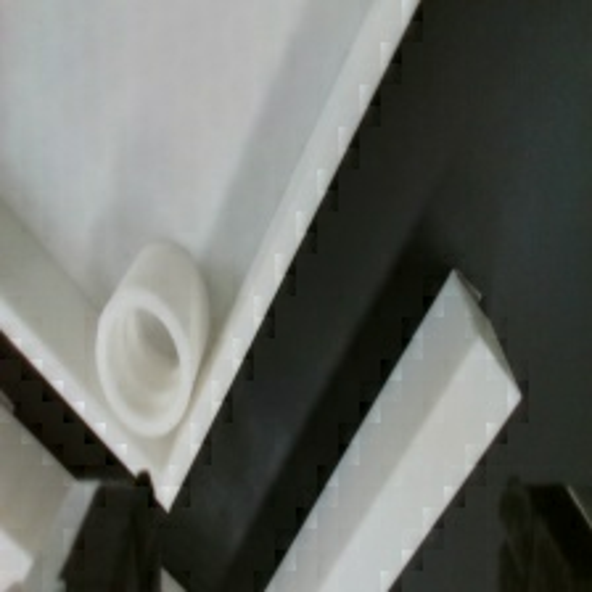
Prompt: In this picture, how far from the camera is the point at <19, 498> in centimeters? Tell me briefly.
Response: Around 16.4 cm.

Prompt: how far away is the white cuboid block @ <437, 437> from the camera in this shot
I need it in centimeters. Answer in a sentence.
Response: That's 14.3 cm.

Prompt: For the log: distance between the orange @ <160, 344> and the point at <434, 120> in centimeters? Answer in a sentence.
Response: I can't spot any orange.

